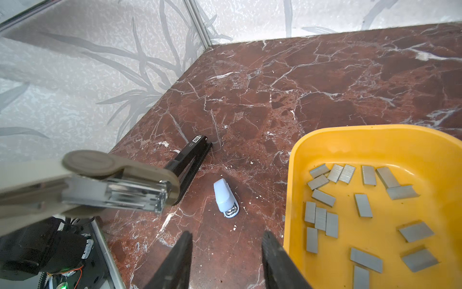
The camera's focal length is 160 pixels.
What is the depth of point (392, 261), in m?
0.176
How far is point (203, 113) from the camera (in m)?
0.471
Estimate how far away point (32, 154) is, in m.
0.479
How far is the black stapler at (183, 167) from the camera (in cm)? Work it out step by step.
Physical span ≈ 6.0 cm
Edges: (171, 160), (195, 174)
Span in the image = √((195 − 171)² + (174 − 160)²) = 28 px
Distance = focal length × physical span ÷ span in the image = 160 × 6.0 ÷ 28 = 34.3 cm
